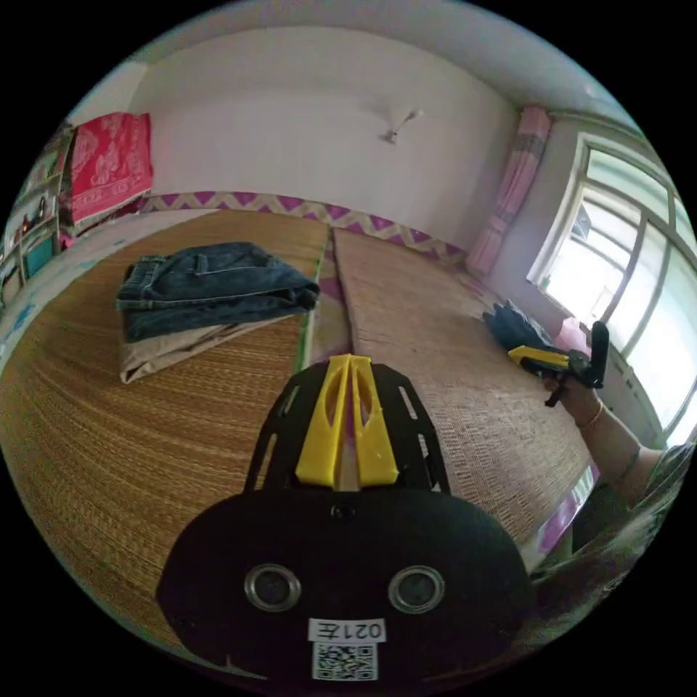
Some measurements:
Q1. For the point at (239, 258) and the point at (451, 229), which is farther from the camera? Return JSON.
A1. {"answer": "point at (451, 229)"}

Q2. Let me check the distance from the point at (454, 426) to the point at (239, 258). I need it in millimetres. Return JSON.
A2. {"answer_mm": 636}

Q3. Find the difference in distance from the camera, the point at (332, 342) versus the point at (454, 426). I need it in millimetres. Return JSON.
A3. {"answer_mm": 109}

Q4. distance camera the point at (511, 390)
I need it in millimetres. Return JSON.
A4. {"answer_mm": 540}

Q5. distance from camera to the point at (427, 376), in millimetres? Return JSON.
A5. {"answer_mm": 464}

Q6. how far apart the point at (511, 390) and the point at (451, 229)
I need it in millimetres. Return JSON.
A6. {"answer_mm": 2120}

